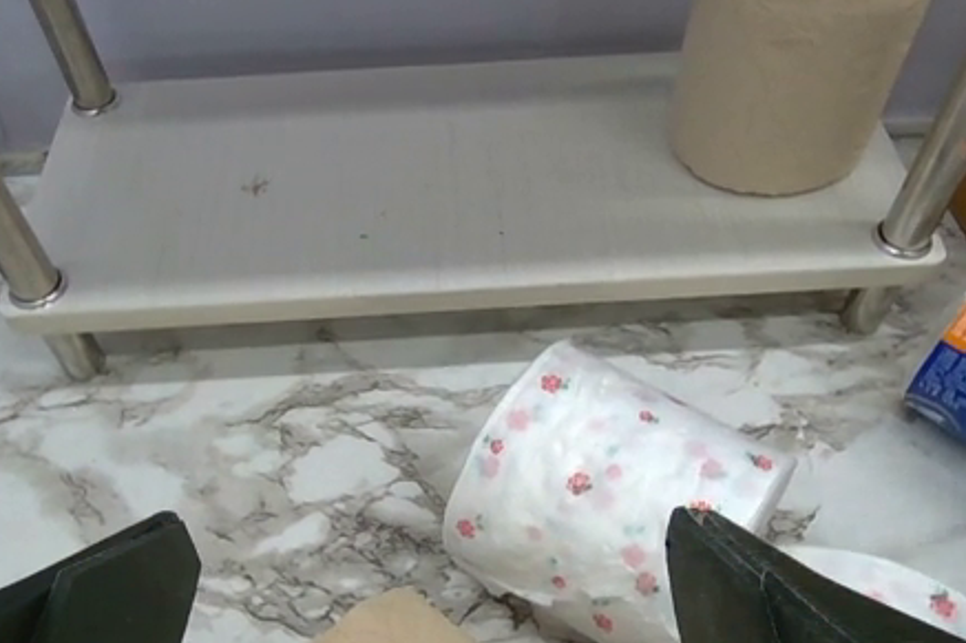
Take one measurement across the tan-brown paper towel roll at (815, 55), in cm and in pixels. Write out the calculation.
Physical size ≈ 10.6 cm
Endpoints: (690, 22), (895, 77)
Size in the image = √((895 - 690)² + (77 - 22)²) = 212 px
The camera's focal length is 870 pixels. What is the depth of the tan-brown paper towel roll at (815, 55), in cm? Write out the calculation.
Distance from the camera = focal length × physical size / size in the image = 870 × 10.6 / 212 = 43.5 cm
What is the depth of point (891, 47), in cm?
41.3
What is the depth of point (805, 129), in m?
0.44
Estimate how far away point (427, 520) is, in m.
0.45
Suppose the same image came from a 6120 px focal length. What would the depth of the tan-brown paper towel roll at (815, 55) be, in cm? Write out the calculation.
Distance from the camera = focal length × physical size / size in the image = 6120 × 10.6 / 212 = 306.0 cm
